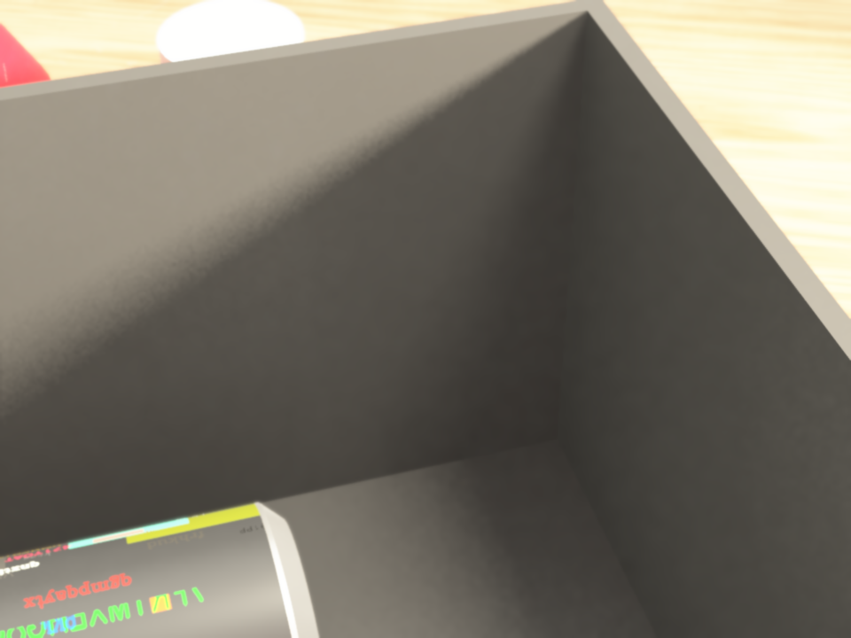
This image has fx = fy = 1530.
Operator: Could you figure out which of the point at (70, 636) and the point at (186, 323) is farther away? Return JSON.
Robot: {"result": "point at (186, 323)"}
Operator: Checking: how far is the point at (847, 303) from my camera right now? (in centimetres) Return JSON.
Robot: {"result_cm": 41.5}
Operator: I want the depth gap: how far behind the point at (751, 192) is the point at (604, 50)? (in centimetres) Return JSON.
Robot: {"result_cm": 4.1}
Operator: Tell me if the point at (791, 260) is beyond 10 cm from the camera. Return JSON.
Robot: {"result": true}
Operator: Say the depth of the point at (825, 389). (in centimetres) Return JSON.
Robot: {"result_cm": 22.8}
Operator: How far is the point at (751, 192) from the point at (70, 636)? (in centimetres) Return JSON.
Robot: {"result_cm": 13.7}
